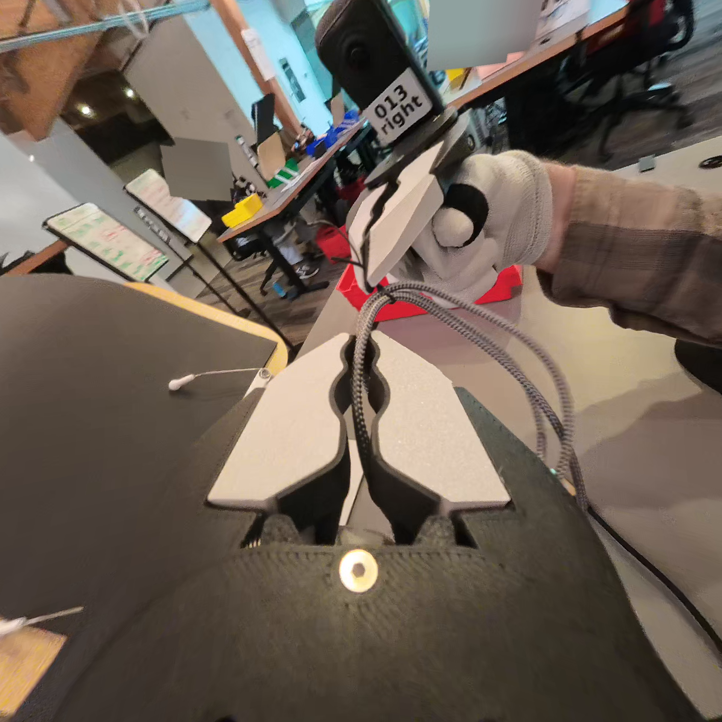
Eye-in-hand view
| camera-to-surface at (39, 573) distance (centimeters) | 21.5 |
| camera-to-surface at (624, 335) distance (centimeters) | 34.9 |
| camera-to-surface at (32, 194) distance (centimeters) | 325.1 |
